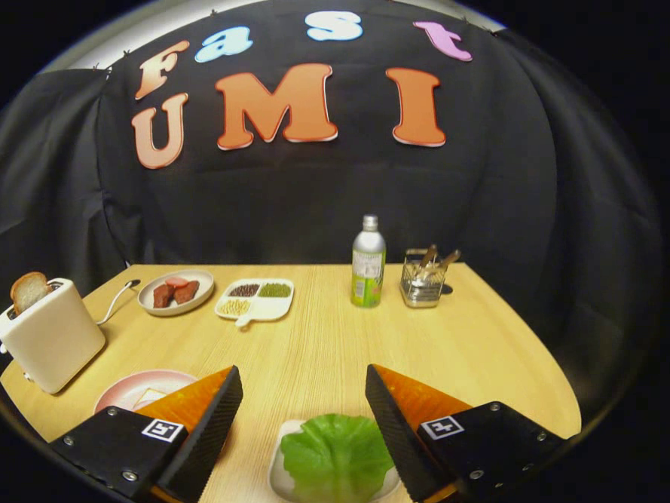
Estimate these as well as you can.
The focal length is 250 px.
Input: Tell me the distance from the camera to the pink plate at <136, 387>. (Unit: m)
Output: About 0.210 m from the camera.
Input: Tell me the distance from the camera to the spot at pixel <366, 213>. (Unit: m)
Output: About 0.715 m from the camera.
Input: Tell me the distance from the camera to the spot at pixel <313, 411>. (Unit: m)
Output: About 0.241 m from the camera.
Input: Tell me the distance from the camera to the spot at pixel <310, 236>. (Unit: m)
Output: About 0.753 m from the camera.
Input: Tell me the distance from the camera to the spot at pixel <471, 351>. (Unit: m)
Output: About 0.336 m from the camera.
